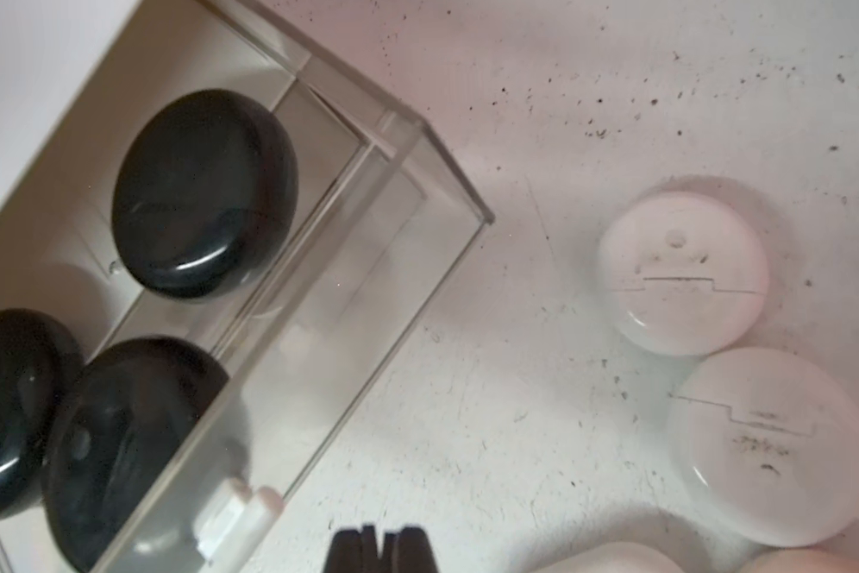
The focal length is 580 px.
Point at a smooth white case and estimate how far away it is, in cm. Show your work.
Position in the image: (767, 429)
Edge pixels: (705, 514), (836, 382)
Apparent span = √((836 − 705)² + (514 − 382)²) = 186 px
Actual span ≈ 4.9 cm
Distance from the camera = focal length × actual span / apparent span = 580 × 4.9 / 186 = 15.3 cm
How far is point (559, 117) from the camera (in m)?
0.229
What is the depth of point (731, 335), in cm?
17.2
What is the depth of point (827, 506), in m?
0.151
